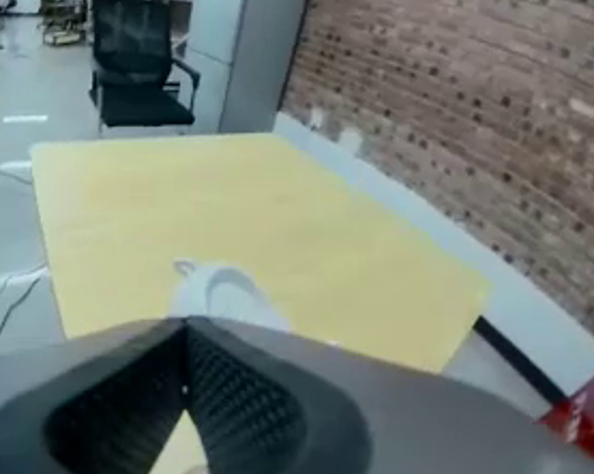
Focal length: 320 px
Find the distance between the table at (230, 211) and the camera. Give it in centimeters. around 43.0 centimeters
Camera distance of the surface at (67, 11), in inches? around 112.3 inches
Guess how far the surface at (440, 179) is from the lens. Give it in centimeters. around 144.8 centimeters
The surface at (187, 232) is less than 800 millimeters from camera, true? yep
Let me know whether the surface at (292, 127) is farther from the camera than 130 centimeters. yep
